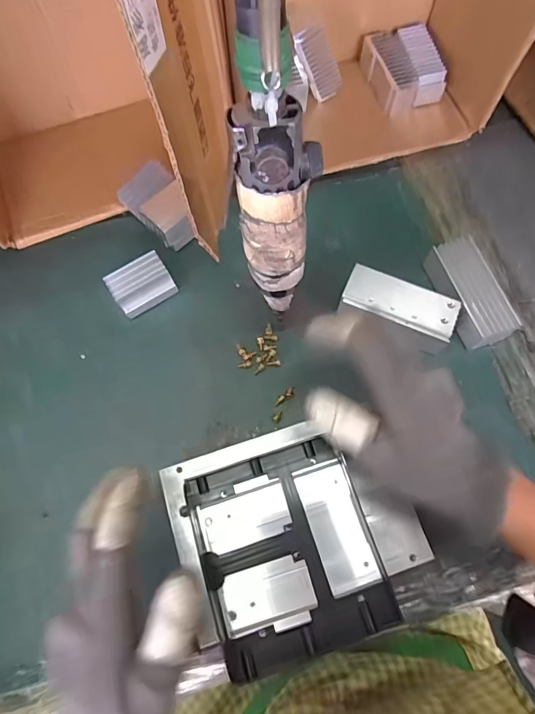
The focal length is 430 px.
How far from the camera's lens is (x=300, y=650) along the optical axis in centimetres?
24.7

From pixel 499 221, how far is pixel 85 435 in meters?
0.463

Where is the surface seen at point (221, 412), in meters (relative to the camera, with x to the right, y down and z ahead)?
(-0.041, 0.050, 0.384)

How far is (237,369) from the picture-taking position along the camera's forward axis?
39.5 cm

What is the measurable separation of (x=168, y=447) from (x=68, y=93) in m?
0.404

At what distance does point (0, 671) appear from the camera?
317 millimetres

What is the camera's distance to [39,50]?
433 millimetres

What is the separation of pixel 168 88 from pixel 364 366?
0.235 meters

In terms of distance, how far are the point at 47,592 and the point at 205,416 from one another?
0.592 ft

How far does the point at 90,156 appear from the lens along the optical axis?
1.828 ft

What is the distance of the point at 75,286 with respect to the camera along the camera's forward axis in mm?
429

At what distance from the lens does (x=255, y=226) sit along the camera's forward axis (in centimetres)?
27.1

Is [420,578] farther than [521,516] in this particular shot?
Yes

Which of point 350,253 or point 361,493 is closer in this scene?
point 361,493

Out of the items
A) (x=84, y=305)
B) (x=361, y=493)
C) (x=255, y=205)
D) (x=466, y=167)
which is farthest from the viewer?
(x=466, y=167)

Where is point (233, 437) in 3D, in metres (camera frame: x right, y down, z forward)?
(-0.029, 0.071, 0.375)

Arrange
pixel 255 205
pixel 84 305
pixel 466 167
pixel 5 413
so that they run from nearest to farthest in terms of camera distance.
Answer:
pixel 255 205 < pixel 5 413 < pixel 84 305 < pixel 466 167

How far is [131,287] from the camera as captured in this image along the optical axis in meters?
0.400

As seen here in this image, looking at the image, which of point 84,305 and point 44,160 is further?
point 44,160

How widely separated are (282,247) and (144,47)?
0.447 ft

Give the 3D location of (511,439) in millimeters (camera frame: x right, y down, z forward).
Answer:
(214, 72, 375)

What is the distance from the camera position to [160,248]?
1.448 ft

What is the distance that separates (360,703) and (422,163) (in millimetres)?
518
